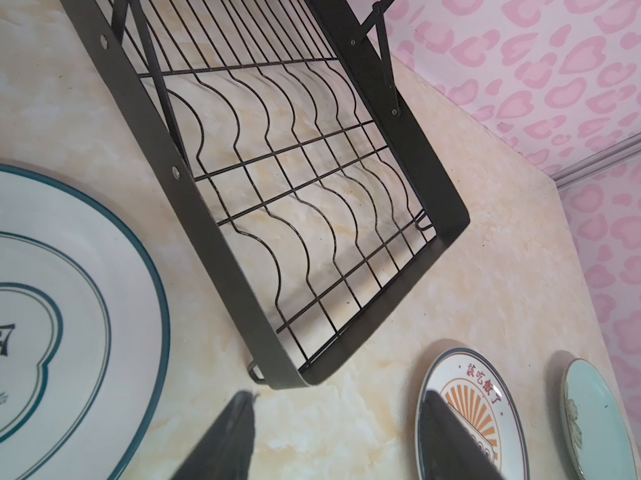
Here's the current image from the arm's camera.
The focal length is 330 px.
If you stood in front of the camera looking at it, would the white floral plate at column 24, row 315 be on your left?
[a] yes [b] no
[b] no
Should a rope on the lettered plate at column 465, row 378 be pulled leftwards to centre it in the frame?
[a] no [b] yes
[b] yes
